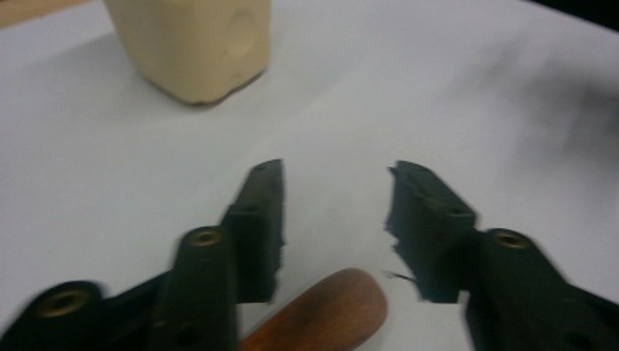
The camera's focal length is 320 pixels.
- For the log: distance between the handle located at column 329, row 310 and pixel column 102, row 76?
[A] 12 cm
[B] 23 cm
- [B] 23 cm
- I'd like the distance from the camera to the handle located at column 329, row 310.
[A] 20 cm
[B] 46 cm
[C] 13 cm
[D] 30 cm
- [C] 13 cm
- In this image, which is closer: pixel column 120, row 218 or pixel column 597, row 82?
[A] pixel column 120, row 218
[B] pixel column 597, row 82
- [A] pixel column 120, row 218
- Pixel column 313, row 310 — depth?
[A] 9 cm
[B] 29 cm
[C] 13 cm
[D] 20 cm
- [C] 13 cm
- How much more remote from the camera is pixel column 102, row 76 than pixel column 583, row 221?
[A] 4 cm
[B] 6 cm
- [A] 4 cm
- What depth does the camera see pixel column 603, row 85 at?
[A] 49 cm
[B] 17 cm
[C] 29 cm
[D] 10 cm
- [C] 29 cm
